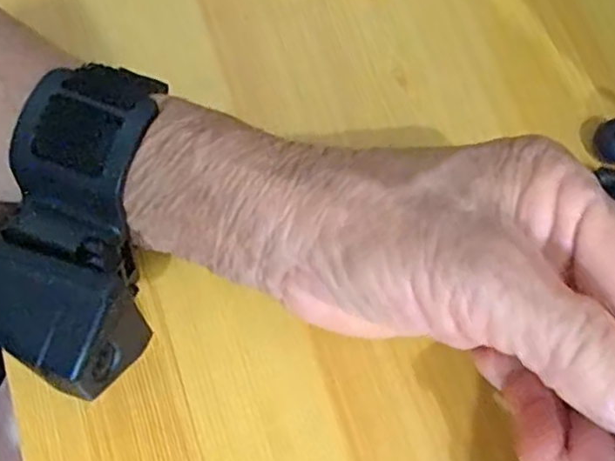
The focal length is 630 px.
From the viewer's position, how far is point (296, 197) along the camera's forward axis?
0.540 ft

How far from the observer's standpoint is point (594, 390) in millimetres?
148

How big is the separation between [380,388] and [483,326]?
0.078 m

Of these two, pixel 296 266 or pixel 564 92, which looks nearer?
pixel 296 266

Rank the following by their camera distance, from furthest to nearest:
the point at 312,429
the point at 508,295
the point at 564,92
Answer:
1. the point at 564,92
2. the point at 312,429
3. the point at 508,295

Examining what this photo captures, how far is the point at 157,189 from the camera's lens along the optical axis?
181mm

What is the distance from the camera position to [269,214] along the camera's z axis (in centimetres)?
16.7

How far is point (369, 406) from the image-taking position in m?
0.216

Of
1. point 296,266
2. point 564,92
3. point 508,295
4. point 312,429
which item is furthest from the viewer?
point 564,92

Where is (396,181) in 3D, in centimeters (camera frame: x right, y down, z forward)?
(2.3, -1.3, 16.1)

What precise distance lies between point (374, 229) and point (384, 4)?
145mm

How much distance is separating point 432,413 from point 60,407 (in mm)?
123

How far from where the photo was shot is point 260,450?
211mm

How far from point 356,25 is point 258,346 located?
0.137m

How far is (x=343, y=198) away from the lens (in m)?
0.160

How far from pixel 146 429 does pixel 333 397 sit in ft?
0.204

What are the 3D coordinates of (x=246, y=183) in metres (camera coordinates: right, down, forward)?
(-0.016, -0.013, 0.170)

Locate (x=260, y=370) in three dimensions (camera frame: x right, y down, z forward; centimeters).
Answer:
(-1.6, 4.8, 21.9)

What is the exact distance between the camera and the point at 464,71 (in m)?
0.257

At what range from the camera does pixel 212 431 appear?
0.212m

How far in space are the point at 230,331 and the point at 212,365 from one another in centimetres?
1.3

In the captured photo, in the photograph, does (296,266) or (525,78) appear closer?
(296,266)
